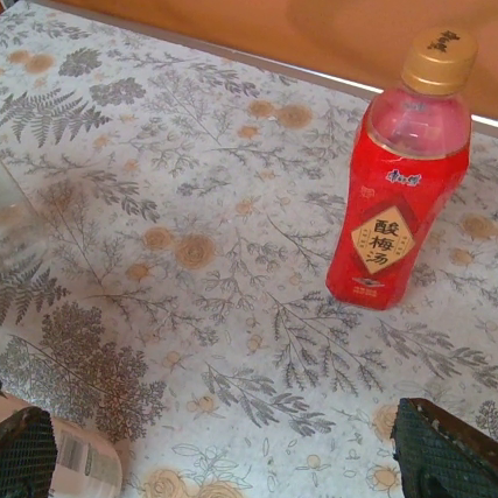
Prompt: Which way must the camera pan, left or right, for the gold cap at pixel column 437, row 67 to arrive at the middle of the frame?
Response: right

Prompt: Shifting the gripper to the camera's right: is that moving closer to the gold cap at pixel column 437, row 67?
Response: yes

